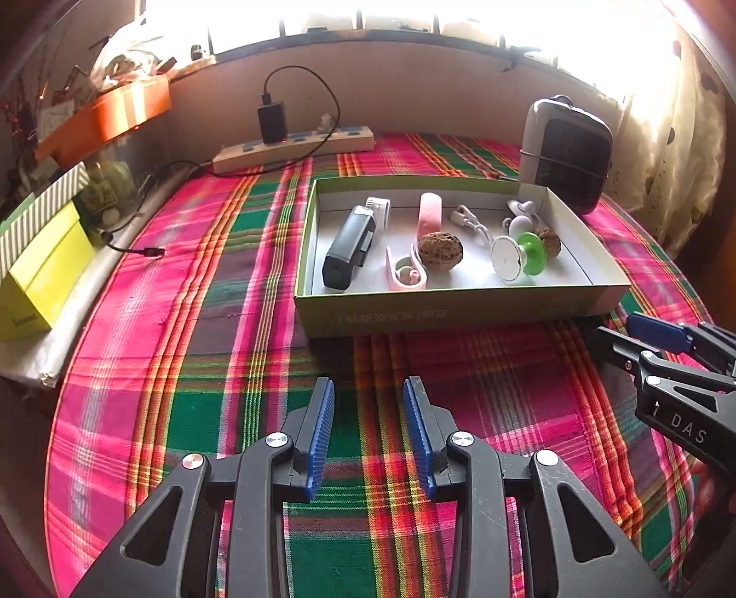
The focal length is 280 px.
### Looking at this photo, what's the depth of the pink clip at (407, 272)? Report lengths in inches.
From the lens, the pink clip at (407, 272) is about 7.2 in away.

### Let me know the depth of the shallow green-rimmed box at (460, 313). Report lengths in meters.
From where the picture was taken, the shallow green-rimmed box at (460, 313) is about 0.153 m away.

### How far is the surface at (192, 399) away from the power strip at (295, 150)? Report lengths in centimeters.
The vector from the surface at (192, 399) to the power strip at (295, 150) has a length of 36.8 cm.

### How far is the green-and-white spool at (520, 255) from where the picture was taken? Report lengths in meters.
Looking through the camera, the green-and-white spool at (520, 255) is about 0.167 m away.

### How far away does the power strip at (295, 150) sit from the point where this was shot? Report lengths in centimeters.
The camera sees the power strip at (295, 150) at a depth of 36.2 cm.

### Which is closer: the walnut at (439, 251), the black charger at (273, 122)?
Checking the walnut at (439, 251) against the black charger at (273, 122), the one with less depth is the walnut.

